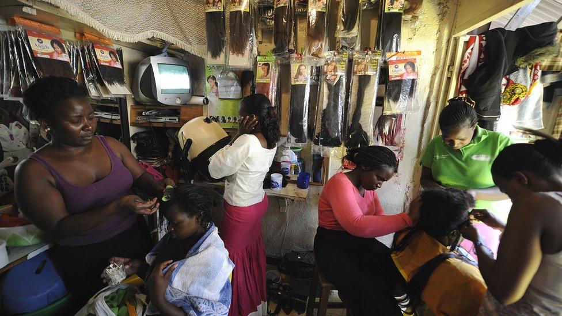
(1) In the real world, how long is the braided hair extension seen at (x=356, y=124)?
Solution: 1.5 ft
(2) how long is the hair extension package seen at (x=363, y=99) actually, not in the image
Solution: 1.9 ft
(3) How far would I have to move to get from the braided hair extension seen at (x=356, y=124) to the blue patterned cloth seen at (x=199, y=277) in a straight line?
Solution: 3.9 ft
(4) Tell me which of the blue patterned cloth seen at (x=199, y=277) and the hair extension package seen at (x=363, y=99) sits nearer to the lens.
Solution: The blue patterned cloth
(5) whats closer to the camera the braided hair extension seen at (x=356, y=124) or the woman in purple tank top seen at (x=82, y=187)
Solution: The woman in purple tank top
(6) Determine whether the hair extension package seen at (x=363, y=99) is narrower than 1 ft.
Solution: Yes
